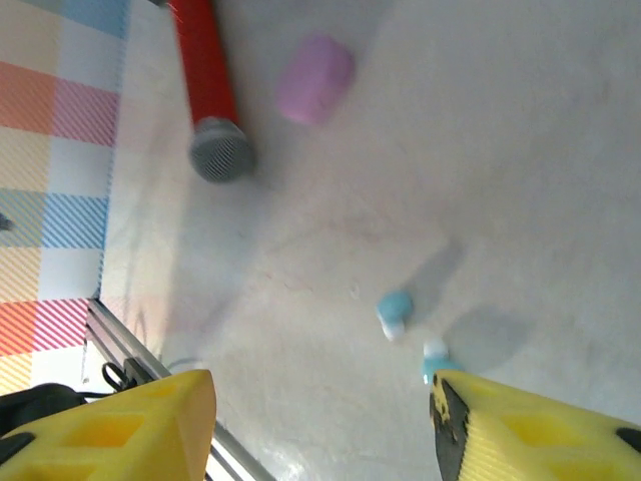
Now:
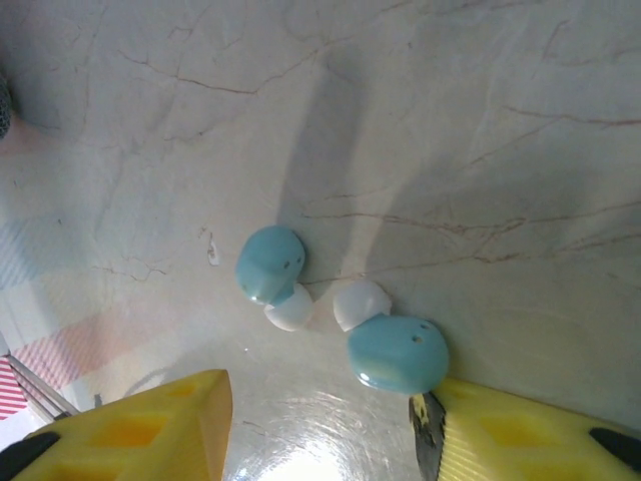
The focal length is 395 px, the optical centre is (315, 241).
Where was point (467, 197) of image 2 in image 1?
[487, 309]
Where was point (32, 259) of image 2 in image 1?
[190, 244]
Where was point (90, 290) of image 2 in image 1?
[239, 280]
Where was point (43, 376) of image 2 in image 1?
[130, 324]
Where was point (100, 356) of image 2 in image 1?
[216, 323]
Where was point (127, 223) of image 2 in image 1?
[300, 256]
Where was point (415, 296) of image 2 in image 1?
[454, 340]
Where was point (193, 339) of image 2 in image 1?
[313, 331]
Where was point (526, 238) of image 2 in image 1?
[502, 330]
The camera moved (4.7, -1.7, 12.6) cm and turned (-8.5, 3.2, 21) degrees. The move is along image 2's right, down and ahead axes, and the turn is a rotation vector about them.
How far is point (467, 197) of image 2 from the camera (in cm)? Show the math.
Same point in image 1: (487, 309)
Lens distortion: small
Without the rotation = (487, 309) rotated by (8.5, -3.2, -21) degrees = (463, 190)
Shift in y = 190 − 197 = -7 px, too small to triangulate
Estimated depth ≈ 7.0 cm
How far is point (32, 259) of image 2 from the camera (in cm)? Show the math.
Same point in image 1: (190, 244)
Lens distortion: small
Without the rotation = (190, 244) rotated by (8.5, -3.2, -21) degrees = (164, 236)
Shift in x = 164 − 32 = 132 px
Pixels from centre = 164 − 315 = -151 px
Depth = (focal length × move right − pixels from centre × move ahead) ÷ shift = (395 × 4.7 − (-151) × 12.6) ÷ 132 = (1856.5 − (-1902.6)) ÷ 132 = 3759.1 ÷ 132 = 28.5 cm
